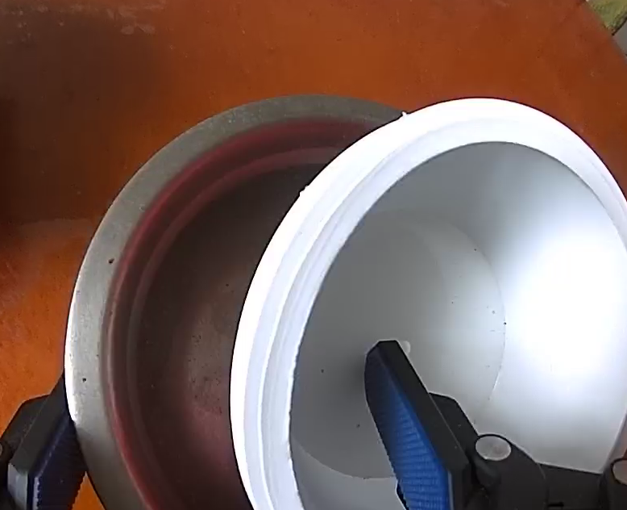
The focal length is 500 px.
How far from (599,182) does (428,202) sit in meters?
0.044

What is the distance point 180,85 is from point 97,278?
12.4 cm

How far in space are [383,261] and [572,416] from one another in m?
0.071

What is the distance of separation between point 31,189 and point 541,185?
6.17 inches

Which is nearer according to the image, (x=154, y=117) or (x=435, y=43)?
(x=154, y=117)

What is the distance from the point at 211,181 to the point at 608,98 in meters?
0.371

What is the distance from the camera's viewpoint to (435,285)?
0.134 m

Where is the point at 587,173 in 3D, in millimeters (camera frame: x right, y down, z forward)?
(63, -17, 100)

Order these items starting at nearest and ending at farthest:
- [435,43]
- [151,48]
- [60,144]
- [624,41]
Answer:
[60,144]
[151,48]
[435,43]
[624,41]

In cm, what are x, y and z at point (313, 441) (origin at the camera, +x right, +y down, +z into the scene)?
(0.1, 4.7, 11.9)

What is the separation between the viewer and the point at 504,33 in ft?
1.032

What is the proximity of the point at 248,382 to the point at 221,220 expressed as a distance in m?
0.050

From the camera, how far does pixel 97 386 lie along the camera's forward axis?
8.8 centimetres

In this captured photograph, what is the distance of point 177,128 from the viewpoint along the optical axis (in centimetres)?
18.1

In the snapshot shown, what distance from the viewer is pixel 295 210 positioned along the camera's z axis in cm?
8.1

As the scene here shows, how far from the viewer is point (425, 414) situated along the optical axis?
0.303 feet

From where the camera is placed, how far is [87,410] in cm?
8.6

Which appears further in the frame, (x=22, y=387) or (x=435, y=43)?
(x=435, y=43)

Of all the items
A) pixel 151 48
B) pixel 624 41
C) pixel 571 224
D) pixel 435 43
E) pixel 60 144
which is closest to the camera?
pixel 571 224

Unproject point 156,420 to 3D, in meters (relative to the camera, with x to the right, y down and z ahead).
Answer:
(-0.033, 0.036, 0.099)

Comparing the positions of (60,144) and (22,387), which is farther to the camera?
(60,144)

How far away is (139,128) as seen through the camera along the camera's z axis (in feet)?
0.575

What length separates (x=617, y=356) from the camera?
0.112 m
